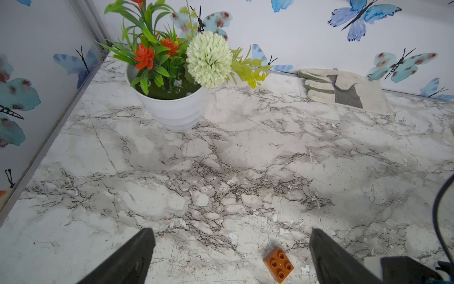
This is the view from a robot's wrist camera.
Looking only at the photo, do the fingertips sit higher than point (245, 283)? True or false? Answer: True
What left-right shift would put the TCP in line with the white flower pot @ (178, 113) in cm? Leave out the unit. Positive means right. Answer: -8.2
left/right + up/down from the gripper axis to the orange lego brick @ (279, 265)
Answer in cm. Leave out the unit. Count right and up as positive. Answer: (7.6, -17.2)
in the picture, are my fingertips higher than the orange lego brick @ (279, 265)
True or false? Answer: True
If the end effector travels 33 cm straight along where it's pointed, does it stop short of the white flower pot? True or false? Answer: False
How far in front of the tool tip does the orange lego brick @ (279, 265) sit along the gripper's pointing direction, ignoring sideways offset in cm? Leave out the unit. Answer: 7.5
